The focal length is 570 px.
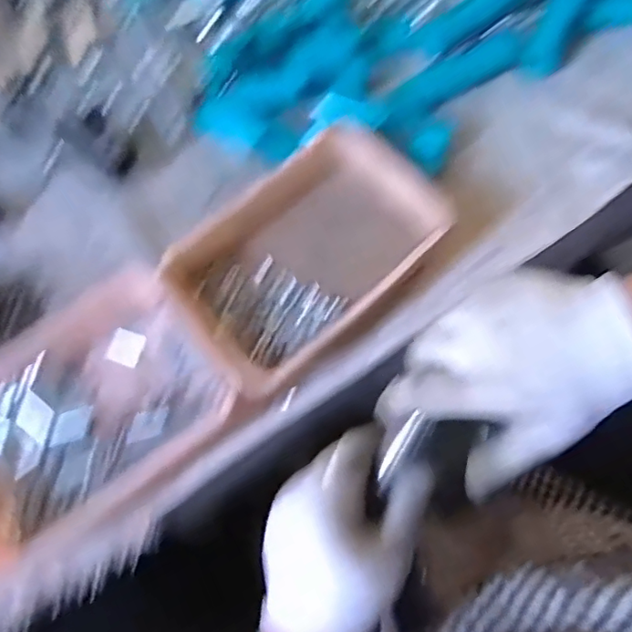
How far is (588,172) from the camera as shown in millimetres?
480

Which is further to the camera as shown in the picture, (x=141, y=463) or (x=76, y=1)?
(x=76, y=1)

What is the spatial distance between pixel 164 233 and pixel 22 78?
0.213 meters

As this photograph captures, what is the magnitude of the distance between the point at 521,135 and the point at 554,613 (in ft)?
1.288

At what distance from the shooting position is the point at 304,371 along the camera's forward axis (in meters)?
0.424

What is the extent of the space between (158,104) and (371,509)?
0.416 m

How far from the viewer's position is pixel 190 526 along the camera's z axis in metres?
0.461

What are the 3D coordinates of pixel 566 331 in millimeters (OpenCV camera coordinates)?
(119, 8, 257)

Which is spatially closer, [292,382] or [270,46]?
[292,382]

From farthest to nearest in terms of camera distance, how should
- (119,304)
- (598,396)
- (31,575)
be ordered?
(119,304)
(31,575)
(598,396)

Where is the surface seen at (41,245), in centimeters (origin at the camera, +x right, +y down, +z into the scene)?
(-22.9, -5.8, 50.3)

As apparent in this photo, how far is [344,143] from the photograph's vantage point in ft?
1.532

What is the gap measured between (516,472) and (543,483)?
0.269 meters

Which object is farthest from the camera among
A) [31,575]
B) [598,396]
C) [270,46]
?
[270,46]

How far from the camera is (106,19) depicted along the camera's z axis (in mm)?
562

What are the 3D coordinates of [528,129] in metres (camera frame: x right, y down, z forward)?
(0.195, -0.169, 0.505)

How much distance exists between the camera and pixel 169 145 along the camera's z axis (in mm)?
529

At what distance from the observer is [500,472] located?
0.947 feet

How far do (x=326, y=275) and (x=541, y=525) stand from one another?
0.870 feet

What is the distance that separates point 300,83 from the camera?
0.530m

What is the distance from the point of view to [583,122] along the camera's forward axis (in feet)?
1.662

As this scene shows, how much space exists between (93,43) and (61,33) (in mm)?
35
